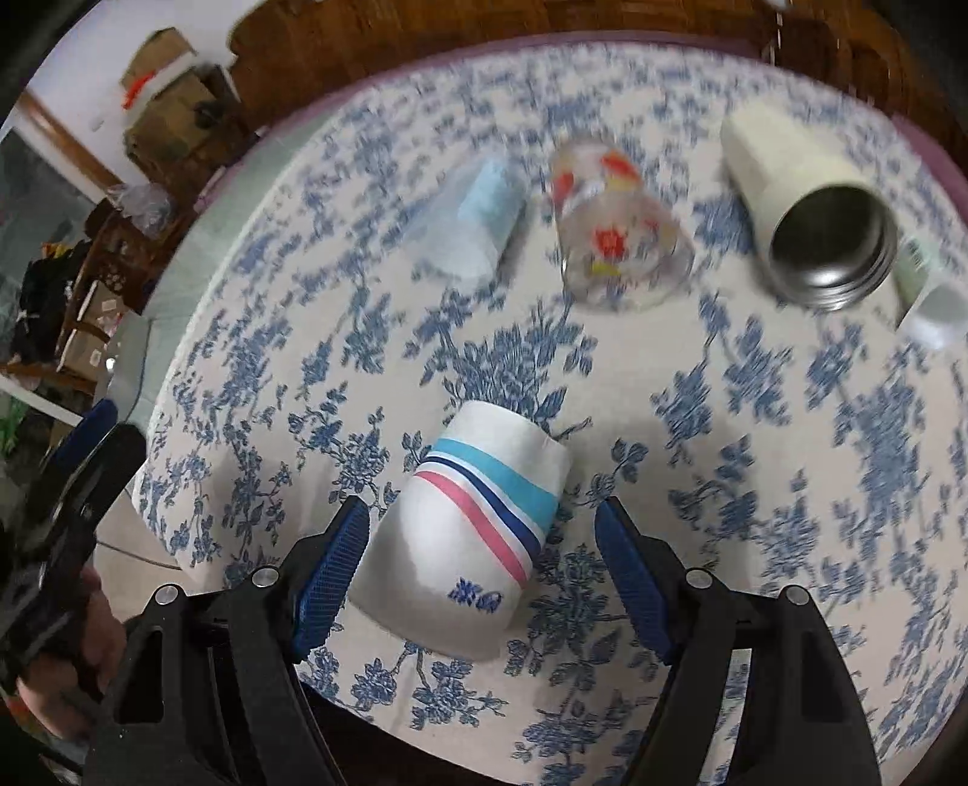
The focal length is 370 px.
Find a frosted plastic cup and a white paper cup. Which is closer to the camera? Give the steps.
Frosted plastic cup: at (469, 224), depth ≈ 17.9 cm
White paper cup: at (469, 532), depth ≈ 11.6 cm
Depths: 11.6 < 17.9
Closer to the camera: white paper cup
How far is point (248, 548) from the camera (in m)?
0.210
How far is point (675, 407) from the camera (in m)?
0.161
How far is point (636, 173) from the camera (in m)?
0.153
